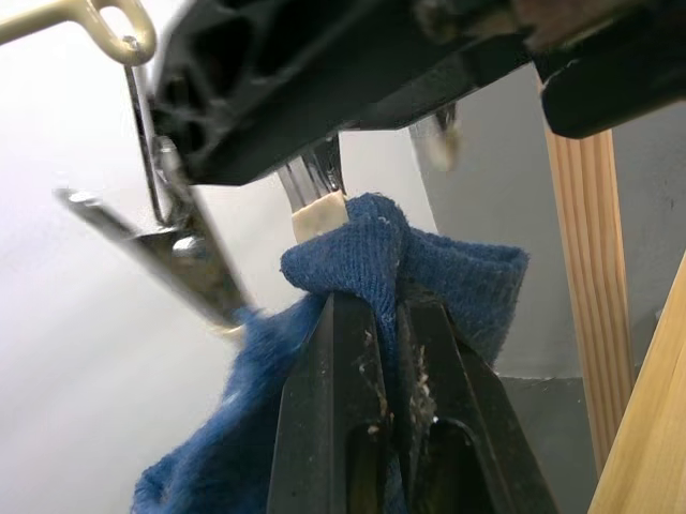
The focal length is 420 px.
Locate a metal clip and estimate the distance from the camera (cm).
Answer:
(316, 205), 10.6 cm

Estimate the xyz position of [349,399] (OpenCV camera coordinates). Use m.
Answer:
(0.001, 0.021, 0.062)

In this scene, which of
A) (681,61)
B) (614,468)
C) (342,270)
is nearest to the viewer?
(681,61)

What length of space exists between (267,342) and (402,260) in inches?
1.41

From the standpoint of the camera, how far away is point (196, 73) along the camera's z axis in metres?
0.067

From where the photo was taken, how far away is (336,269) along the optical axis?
0.284 ft

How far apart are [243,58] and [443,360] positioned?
0.055 metres

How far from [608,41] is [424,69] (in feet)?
0.097

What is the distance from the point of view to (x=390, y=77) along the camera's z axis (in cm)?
6.0

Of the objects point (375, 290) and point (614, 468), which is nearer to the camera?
point (375, 290)

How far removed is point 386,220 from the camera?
0.317ft

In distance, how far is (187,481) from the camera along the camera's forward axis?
0.268 ft

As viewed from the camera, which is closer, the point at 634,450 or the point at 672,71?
the point at 672,71

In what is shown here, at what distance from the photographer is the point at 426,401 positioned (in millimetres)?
61

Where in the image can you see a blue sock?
[429,269]

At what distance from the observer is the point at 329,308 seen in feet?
0.256

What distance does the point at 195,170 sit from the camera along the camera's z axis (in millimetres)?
78

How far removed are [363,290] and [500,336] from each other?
0.148 ft

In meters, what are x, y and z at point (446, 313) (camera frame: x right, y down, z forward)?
(0.019, 0.010, 0.076)
